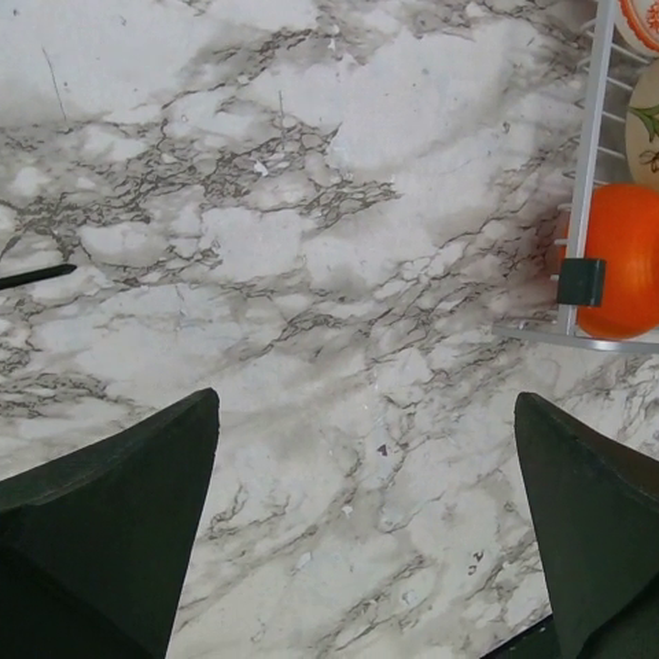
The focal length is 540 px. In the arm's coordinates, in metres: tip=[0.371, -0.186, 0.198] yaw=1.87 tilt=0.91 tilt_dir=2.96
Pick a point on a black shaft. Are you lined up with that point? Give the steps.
Black shaft: at (26, 278)
Where the gripper would land, going straight down: (214, 344)
Error right in the image ≈ -0.087 m
Error up in the image ≈ 0.037 m
Image right, in the arm's axes = (cos(yaw), sin(yaw)) = (cos(1.87), sin(1.87)) = (-0.295, 0.956)
Image up, in the arm's axes = (-sin(yaw), cos(yaw)) = (-0.956, -0.295)
Move = error right × image right + error up × image up = -0.087 × (-0.295, 0.956) + 0.037 × (-0.956, -0.295) = (-0.010, -0.094) m
New position = tip + move = (0.371, -0.186) + (-0.010, -0.094) = (0.361, -0.280) m
Length of the move = √((-0.010)² + (-0.094)²) = 0.095 m
Lined up (within 0.02 m)? 0.095 ≥ 0.02, so no
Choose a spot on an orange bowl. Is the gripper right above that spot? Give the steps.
Orange bowl: at (652, 250)
Where the gripper would land, going straight down: (214, 344)
Error right in the image ≈ 0.246 m
Error up in the image ≈ 0.055 m
Image right, in the arm's axes = (cos(yaw), sin(yaw)) = (cos(1.87), sin(1.87)) = (-0.295, 0.956)
Image up, in the arm's axes = (-sin(yaw), cos(yaw)) = (-0.956, -0.295)
Move = error right × image right + error up × image up = 0.246 × (-0.295, 0.956) + 0.055 × (-0.956, -0.295) = (-0.125, 0.219) m
New position = tip + move = (0.371, -0.186) + (-0.125, 0.219) = (0.246, 0.033) m
Length of the move = √((-0.125)² + 0.219²) = 0.252 m
Lined up (within 0.02 m)? 0.252 ≥ 0.02, so no
